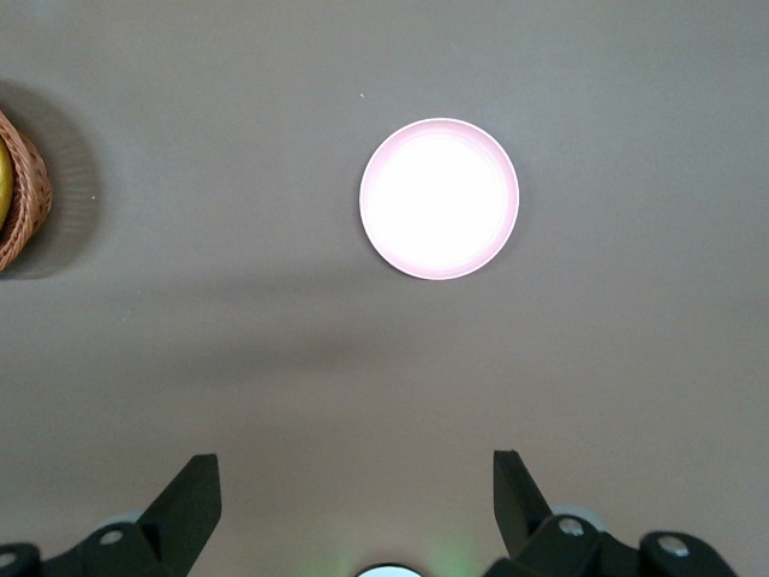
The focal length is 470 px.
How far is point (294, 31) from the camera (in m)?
0.564
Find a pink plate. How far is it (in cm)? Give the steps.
Location: (439, 186)
Edge pixels: (382, 256), (495, 142)
Size in pixels = sqrt((495 - 382)^2 + (256 - 142)^2) = 161 px
Actual size: about 19.9 cm
Distance = focal length * actual size / size in pixels = 470 * 19.9 / 161 = 58.1 cm
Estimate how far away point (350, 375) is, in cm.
64.8
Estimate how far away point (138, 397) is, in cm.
66.0
